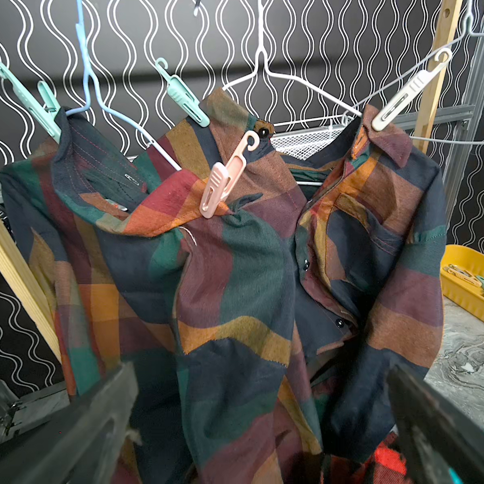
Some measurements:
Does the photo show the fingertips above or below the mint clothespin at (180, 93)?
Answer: below
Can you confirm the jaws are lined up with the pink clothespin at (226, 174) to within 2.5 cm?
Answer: no
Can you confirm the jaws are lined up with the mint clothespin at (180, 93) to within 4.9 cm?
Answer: no
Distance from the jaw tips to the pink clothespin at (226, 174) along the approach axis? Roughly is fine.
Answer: 12 cm
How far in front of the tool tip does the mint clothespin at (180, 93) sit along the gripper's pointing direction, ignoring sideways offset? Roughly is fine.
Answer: 25 cm
